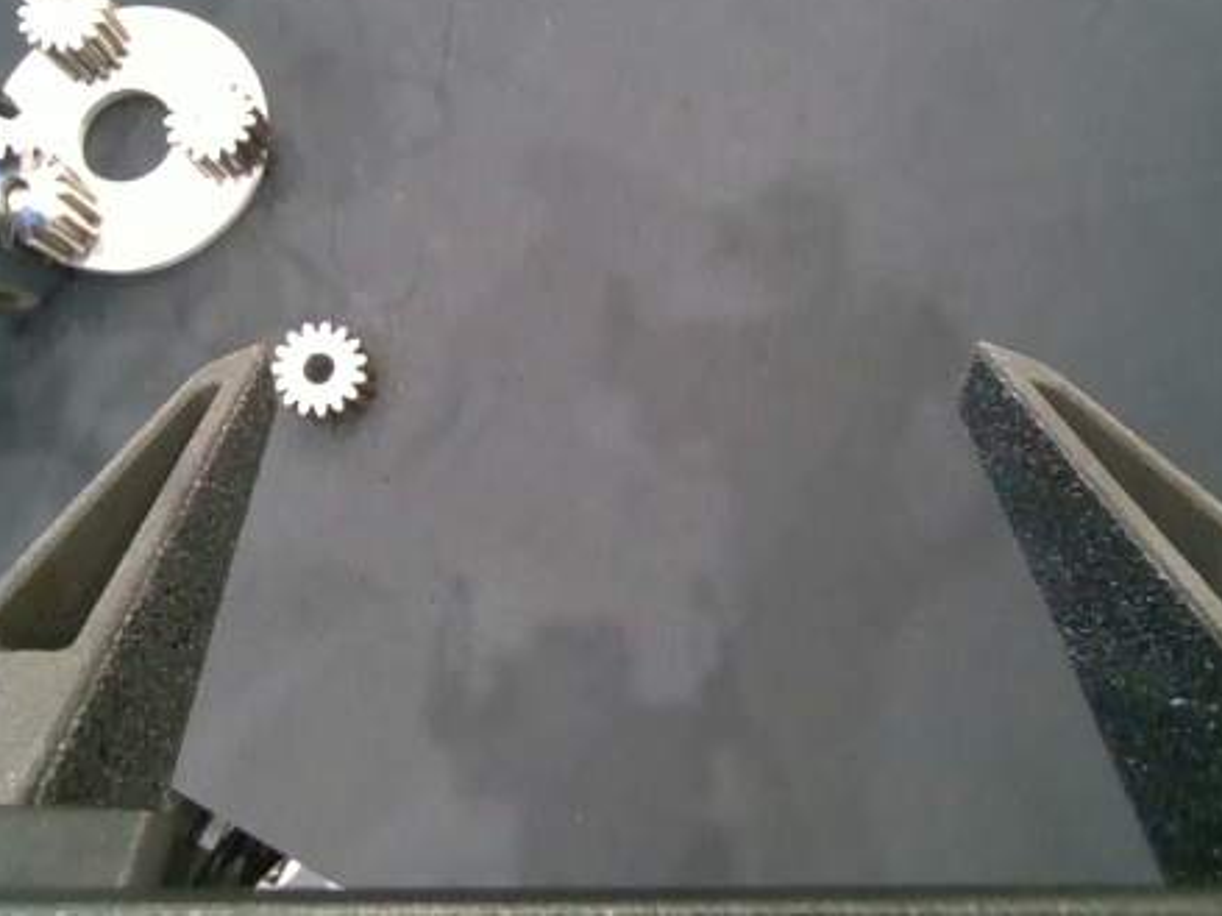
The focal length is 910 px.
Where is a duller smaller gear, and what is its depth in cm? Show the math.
Location: (32, 210)
Endpoints: (22, 248), (43, 153)
Span in the image = sqrt((43 - 22)**2 + (248 - 153)**2) = 97 px
Real span ~ 4.5 cm
Distance = focal length * real span / span in the image = 910 * 4.5 / 97 = 42.2 cm
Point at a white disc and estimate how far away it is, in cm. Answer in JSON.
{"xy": [173, 207], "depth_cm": 43.3}
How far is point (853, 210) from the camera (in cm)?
42.4
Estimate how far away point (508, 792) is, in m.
0.385
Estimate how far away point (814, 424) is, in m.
0.407
